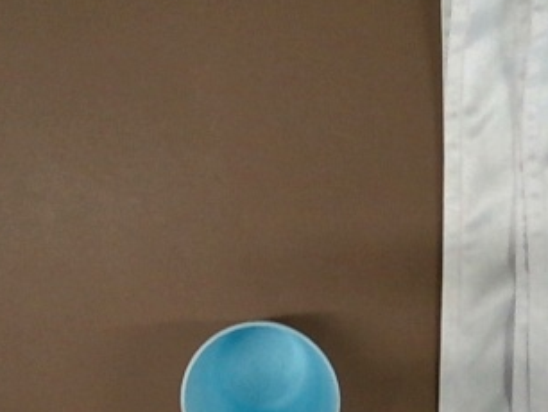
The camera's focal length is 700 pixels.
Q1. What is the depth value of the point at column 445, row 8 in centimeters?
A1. 41.1 cm

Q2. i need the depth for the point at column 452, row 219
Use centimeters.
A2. 40.8 cm

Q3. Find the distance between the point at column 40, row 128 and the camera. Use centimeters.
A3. 41.4 cm

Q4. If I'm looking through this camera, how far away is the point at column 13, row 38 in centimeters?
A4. 41.6 cm

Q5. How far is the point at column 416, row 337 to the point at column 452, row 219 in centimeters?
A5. 7.3 cm

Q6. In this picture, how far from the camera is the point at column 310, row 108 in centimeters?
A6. 41.3 cm

